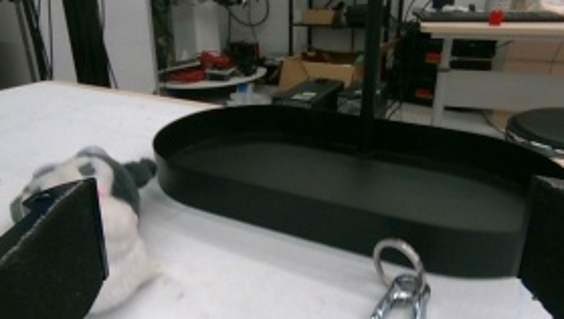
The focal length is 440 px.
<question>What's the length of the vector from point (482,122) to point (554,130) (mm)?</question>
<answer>1478</answer>
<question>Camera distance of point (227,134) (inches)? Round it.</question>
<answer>17</answer>
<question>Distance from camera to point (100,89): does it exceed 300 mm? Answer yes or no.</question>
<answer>Yes.</answer>
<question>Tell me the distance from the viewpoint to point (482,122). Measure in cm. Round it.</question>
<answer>244</answer>
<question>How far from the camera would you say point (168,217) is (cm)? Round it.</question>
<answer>29</answer>
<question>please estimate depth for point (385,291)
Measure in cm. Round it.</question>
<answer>22</answer>
